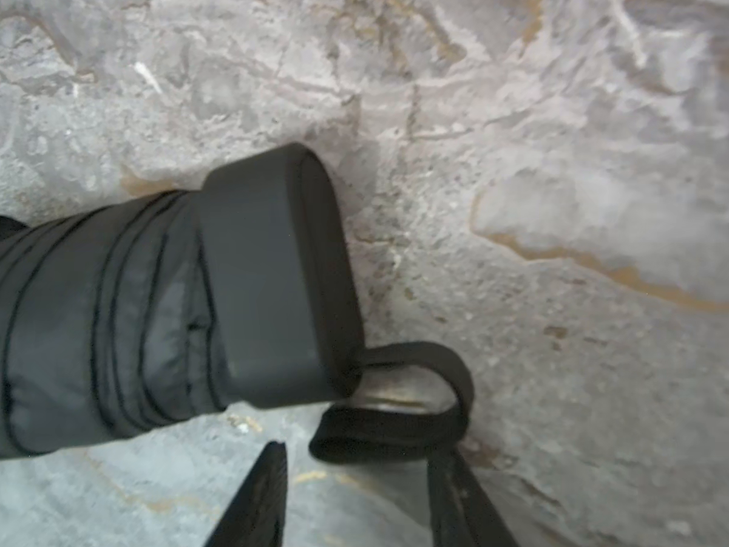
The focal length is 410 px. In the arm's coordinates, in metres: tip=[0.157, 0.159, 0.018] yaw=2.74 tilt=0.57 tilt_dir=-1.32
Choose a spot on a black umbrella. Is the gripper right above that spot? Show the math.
Black umbrella: pixel (54, 314)
Spot straight below the gripper: (373, 452)
Error right in the image ≈ -0.072 m
Error up in the image ≈ 0.031 m
Image right, in the arm's axes = (cos(yaw), sin(yaw)) = (cos(2.74), sin(2.74)) = (-0.920, 0.391)
Image up, in the arm's axes = (-sin(yaw), cos(yaw)) = (-0.391, -0.920)
Move = error right × image right + error up × image up = -0.072 × (-0.920, 0.391) + 0.031 × (-0.391, -0.920) = (0.054, -0.057) m
Target = tip + move = (0.157, 0.159) + (0.054, -0.057) = (0.211, 0.102) m
Length of the move = √(0.054² + (-0.057)²) = 0.079 m
Lined up (within 0.02 m)? 0.079 ≥ 0.02, so no
